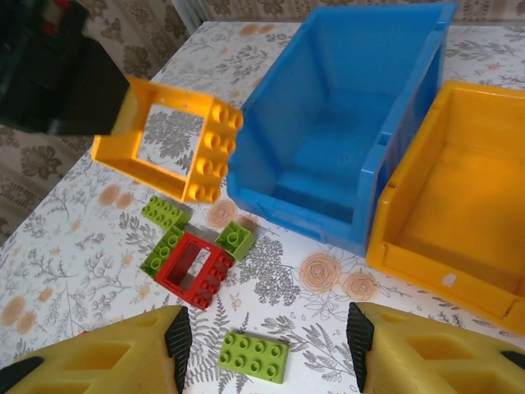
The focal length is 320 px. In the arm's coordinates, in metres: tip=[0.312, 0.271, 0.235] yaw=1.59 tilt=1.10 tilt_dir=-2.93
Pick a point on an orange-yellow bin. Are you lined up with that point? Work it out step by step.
Orange-yellow bin: at (449, 229)
Going straight down, the gripper lands at: (359, 386)
Gap right in the picture ≈ 0.105 m
Gap up in the picture ≈ 0.122 m
Picture right, in the arm's axes = (cos(yaw), sin(yaw)) = (cos(1.59), sin(1.59)) = (-0.019, 1.000)
Picture up, in the arm's axes = (-sin(yaw), cos(yaw)) = (-1.000, -0.019)
Move = gap right × picture right + gap up × picture up = 0.105 × (-0.019, 1.000) + 0.122 × (-1.000, -0.019) = (-0.124, 0.103) m
Goal = tip + move = (0.312, 0.271) + (-0.124, 0.103) = (0.188, 0.374) m
Length of the move = √((-0.124)² + 0.103²) = 0.161 m
Lined up (within 0.02 m)? 0.161 ≥ 0.02, so no
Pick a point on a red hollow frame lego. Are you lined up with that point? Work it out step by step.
Red hollow frame lego: at (219, 262)
Going straight down, the gripper lands at: (359, 386)
Gap right in the picture ≈ -0.123 m
Gap up in the picture ≈ 0.118 m
Picture right, in the arm's axes = (cos(yaw), sin(yaw)) = (cos(1.59), sin(1.59)) = (-0.019, 1.000)
Picture up, in the arm's axes = (-sin(yaw), cos(yaw)) = (-1.000, -0.019)
Move = gap right × picture right + gap up × picture up = -0.123 × (-0.019, 1.000) + 0.118 × (-1.000, -0.019) = (-0.116, -0.125) m
Goal = tip + move = (0.312, 0.271) + (-0.116, -0.125) = (0.196, 0.146) m
Length of the move = √((-0.116)² + (-0.125)²) = 0.171 m
Lined up (within 0.02 m)? 0.171 ≥ 0.02, so no
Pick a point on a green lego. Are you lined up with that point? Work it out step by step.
Green lego: at (256, 357)
Going straight down, the gripper lands at: (359, 386)
Gap right in the picture ≈ -0.087 m
Gap up in the picture ≈ 0.026 m
Picture right, in the arm's axes = (cos(yaw), sin(yaw)) = (cos(1.59), sin(1.59)) = (-0.019, 1.000)
Picture up, in the arm's axes = (-sin(yaw), cos(yaw)) = (-1.000, -0.019)
Move = gap right × picture right + gap up × picture up = -0.087 × (-0.019, 1.000) + 0.026 × (-1.000, -0.019) = (-0.024, -0.087) m
Goal = tip + move = (0.312, 0.271) + (-0.024, -0.087) = (0.288, 0.184) m
Length of the move = √((-0.024)² + (-0.087)²) = 0.090 m
Lined up (within 0.02 m)? 0.090 ≥ 0.02, so no
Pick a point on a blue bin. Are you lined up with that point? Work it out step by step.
Blue bin: at (334, 115)
Going straight down, the gripper lands at: (359, 386)
Gap right in the picture ≈ 0.024 m, ignoring height (the point only appears left of the landing spot because of the viewpoint)
Gap up in the picture ≈ 0.308 m
Picture right, in the arm's axes = (cos(yaw), sin(yaw)) = (cos(1.59), sin(1.59)) = (-0.019, 1.000)
Picture up, in the arm's axes = (-sin(yaw), cos(yaw)) = (-1.000, -0.019)
Move = gap right × picture right + gap up × picture up = 0.024 × (-0.019, 1.000) + 0.308 × (-1.000, -0.019) = (-0.308, 0.018) m
Goal = tip + move = (0.312, 0.271) + (-0.308, 0.018) = (0.004, 0.289) m
Length of the move = √((-0.308)² + 0.018²) = 0.309 m
Lined up (within 0.02 m)? 0.309 ≥ 0.02, so no
